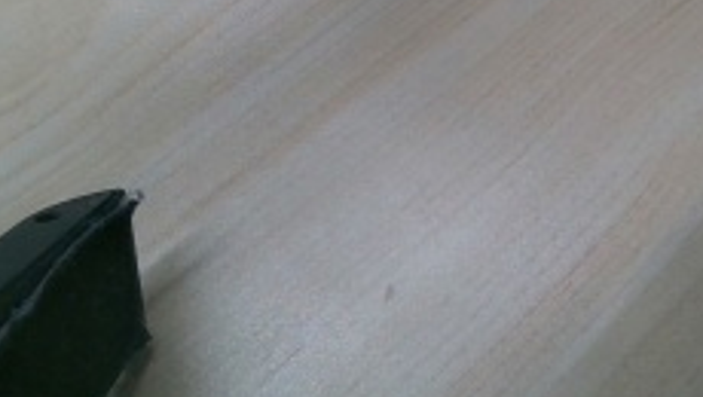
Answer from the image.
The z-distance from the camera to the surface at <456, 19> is 123 millimetres.
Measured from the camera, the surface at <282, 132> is 114 millimetres away.
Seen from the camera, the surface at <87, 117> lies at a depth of 118 millimetres.
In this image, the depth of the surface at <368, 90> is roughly 117 millimetres.
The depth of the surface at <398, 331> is 100 millimetres.
